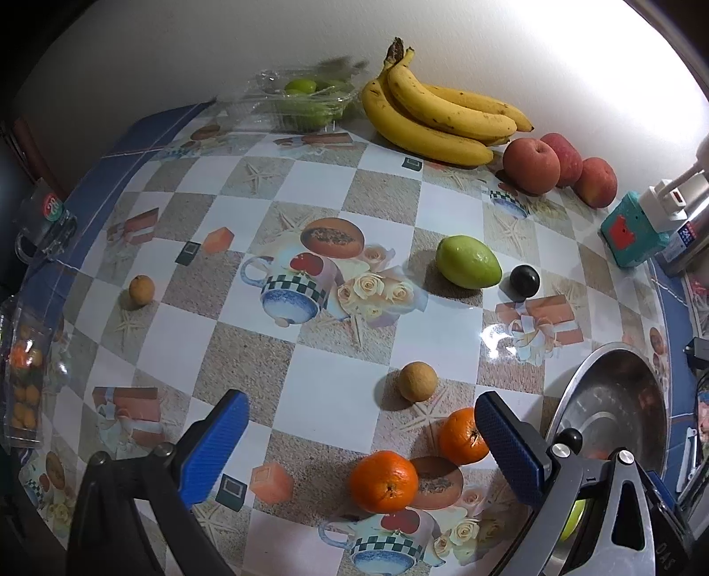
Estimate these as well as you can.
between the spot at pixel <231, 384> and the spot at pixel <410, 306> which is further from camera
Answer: spot at pixel <410, 306>
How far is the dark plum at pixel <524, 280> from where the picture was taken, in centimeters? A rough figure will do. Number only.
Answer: 20
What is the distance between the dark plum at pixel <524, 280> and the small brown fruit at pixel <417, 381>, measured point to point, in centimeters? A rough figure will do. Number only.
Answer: 13
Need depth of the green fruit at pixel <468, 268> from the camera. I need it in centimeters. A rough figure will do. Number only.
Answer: 18
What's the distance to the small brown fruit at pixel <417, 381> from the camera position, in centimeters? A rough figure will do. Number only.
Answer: 16
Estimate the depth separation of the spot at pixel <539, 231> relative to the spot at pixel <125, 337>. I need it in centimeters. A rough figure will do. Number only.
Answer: 6
